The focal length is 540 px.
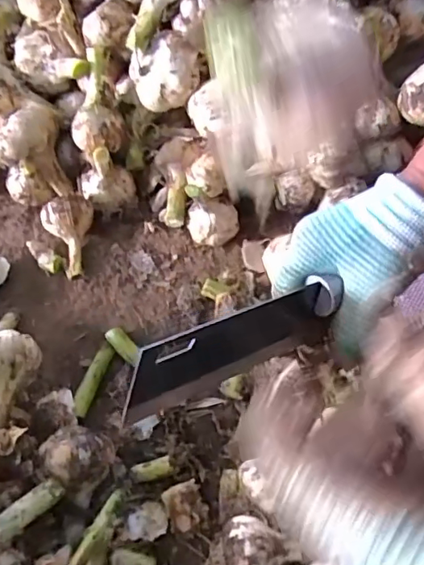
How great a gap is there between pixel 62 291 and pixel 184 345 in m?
0.264

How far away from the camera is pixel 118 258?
0.506 meters

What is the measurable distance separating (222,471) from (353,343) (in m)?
0.167

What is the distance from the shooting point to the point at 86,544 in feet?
1.112

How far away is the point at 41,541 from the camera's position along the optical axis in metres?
0.379

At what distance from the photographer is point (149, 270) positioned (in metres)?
0.501

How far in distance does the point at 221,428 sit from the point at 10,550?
16.6 cm

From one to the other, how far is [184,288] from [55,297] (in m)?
0.119

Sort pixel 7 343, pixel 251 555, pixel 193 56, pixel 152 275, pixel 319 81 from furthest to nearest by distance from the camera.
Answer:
pixel 152 275, pixel 193 56, pixel 7 343, pixel 251 555, pixel 319 81

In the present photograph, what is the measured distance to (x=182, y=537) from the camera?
0.399 meters

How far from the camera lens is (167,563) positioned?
39.4 centimetres

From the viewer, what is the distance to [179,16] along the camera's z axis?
1.428ft

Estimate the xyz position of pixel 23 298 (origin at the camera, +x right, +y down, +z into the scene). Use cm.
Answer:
(-17.2, 1.4, 49.7)

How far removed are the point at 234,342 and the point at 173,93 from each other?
0.270 metres

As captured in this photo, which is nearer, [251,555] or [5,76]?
[251,555]

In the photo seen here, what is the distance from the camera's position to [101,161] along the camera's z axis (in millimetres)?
470

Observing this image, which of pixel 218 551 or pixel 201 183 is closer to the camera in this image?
pixel 218 551

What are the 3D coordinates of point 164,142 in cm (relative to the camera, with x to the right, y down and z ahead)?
(-4.5, -13.4, 51.3)

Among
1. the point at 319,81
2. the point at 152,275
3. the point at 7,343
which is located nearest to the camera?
the point at 319,81

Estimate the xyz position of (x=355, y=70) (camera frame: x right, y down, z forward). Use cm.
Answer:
(5.6, -8.3, 20.8)

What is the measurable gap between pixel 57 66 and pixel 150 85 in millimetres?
102

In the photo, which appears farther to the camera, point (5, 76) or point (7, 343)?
point (5, 76)

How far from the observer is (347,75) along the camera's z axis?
0.208m
